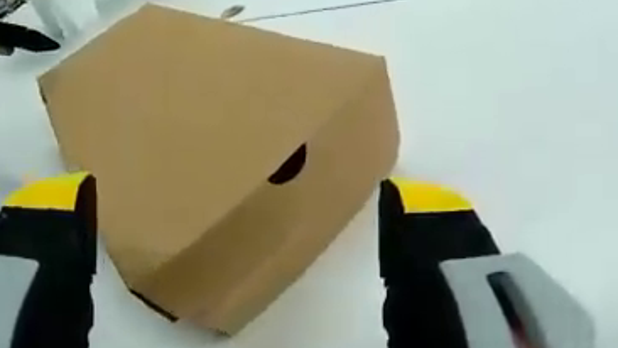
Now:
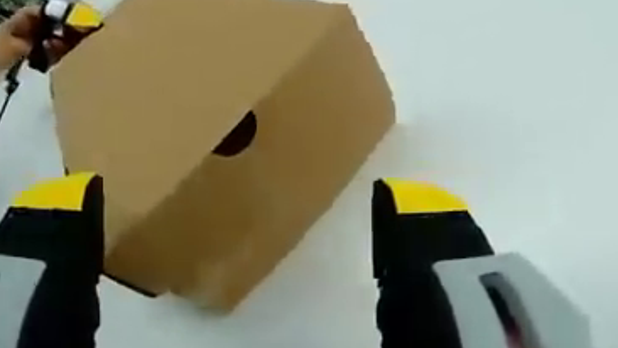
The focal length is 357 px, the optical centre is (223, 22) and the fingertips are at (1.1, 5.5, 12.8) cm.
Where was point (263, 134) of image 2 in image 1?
[307, 166]
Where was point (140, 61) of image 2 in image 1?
[159, 84]
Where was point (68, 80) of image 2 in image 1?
[63, 90]
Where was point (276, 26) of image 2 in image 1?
[314, 68]
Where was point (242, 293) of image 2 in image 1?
[249, 318]
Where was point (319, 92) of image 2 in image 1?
[350, 133]
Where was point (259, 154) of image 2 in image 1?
[301, 183]
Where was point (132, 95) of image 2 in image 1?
[153, 117]
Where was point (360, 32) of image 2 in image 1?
[390, 82]
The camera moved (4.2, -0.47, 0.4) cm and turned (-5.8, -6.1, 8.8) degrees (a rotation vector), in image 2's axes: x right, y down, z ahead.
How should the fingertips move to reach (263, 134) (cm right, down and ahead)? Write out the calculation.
Match in image 1: (307, 166)
Lens distortion: large, but it mostly cancels out here
Without the rotation = (307, 166) rotated by (5.8, 6.1, -8.8) degrees = (363, 112)
Disparity in x = 363 - 263 = 100 px
Pixels from centre = 363 - 223 = 140 px
Depth = (focal length · move right - pixels from centre · move ahead) / disparity = (357 · 4.2 - 140 · 0.4) / 100 = (1499.4 - 56) / 100 = 1443.4 / 100 = 14.4 cm
Right of the camera ≈ 1.7 cm
Down from the camera ≈ 4.7 cm
Offset = (right, down, depth) - fingertips = (1.7, 4.7, 14.4) - (1.1, 5.5, 12.8) = (0.6, -0.8, 1.6) cm
Between the fingers? no
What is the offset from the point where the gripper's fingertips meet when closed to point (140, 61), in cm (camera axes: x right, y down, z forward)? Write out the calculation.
Match in image 1: (159, 84)
Lens distortion: small
Without the rotation = (159, 84) rotated by (5.8, 6.1, -8.8) degrees = (205, 53)
Disparity in x = 205 - 140 = 65 px
Pixels from centre = 205 - 223 = -18 px
Depth = (focal length · move right - pixels from centre · move ahead) / disparity = (357 · 4.2 - (-18) · 0.4) / 65 = (1499.4 - (-7.2)) / 65 = 1506.6 / 65 = 23.2 cm
Right of the camera = (x - centre x) · depth / focal length = (140 - 223) · 23.2 / 357 = -5.4 cm
Down from the camera = (y - centre y) · depth / focal length = (61 - 22) · 23.2 / 357 = 2.5 cm
Offset = (right, down, depth) - fingertips = (-5.4, 2.5, 23.2) - (1.1, 5.5, 12.8) = (-6.5, -3.0, 10.4) cm
Between the fingers? no
